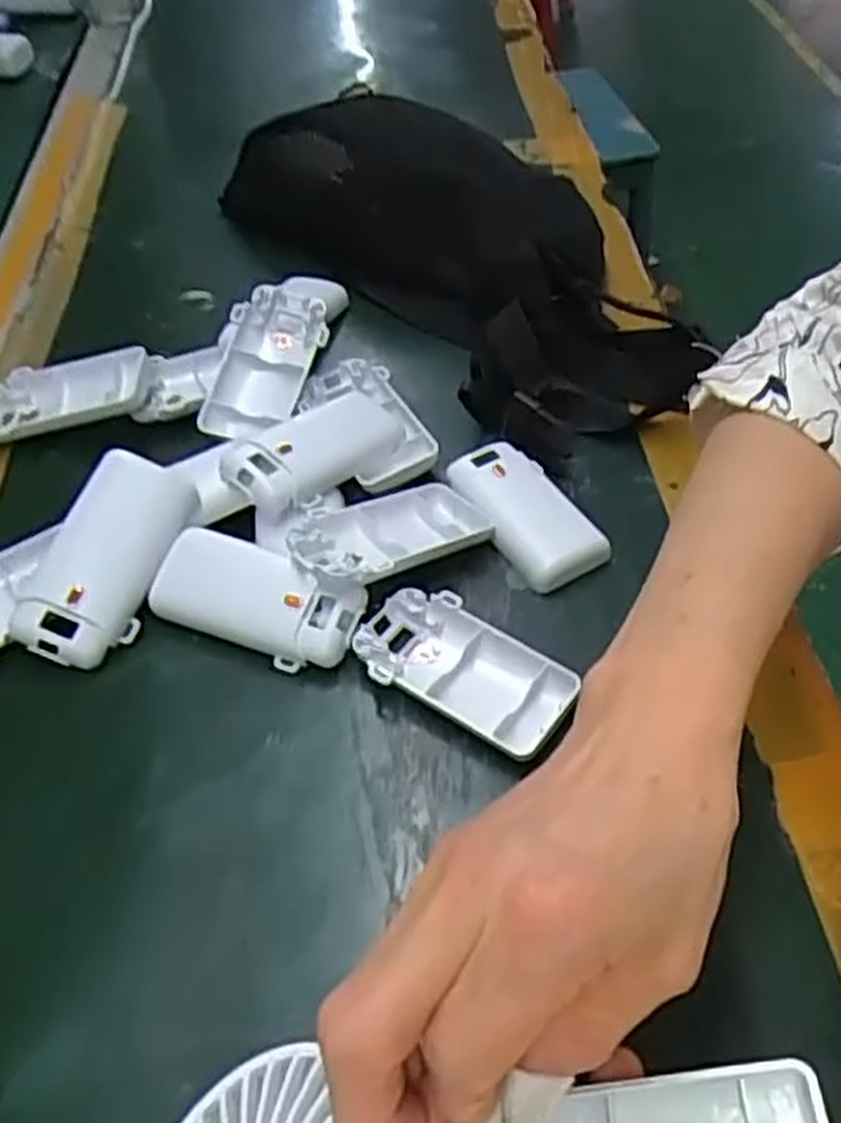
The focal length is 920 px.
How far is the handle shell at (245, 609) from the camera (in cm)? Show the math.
Edges: (161, 564), (351, 639)
Physical span: about 8.9 cm
Span in the image = sqrt((351 - 161)^2 + (639 - 564)^2) = 204 px
Distance = focal length * physical span / span in the image = 920 * 8.9 / 204 = 40.1 cm
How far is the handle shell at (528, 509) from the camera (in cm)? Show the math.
Edges: (475, 451), (580, 577)
Physical span: about 8.2 cm
Span in the image = sqrt((580 - 475)^2 + (577 - 451)^2) = 164 px
Distance = focal length * physical span / span in the image = 920 * 8.2 / 164 = 46.0 cm
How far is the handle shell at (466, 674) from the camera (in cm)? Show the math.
Edges: (376, 612), (557, 731)
Physical span: about 9.2 cm
Span in the image = sqrt((557 - 376)^2 + (731 - 612)^2) = 217 px
Distance = focal length * physical span / span in the image = 920 * 9.2 / 217 = 39.0 cm
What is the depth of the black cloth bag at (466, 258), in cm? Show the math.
Edges: (287, 113), (657, 415)
Physical span: about 29.6 cm
Span in the image = sqrt((657 - 287)^2 + (415 - 113)^2) = 478 px
Distance = focal length * physical span / span in the image = 920 * 29.6 / 478 = 57.0 cm
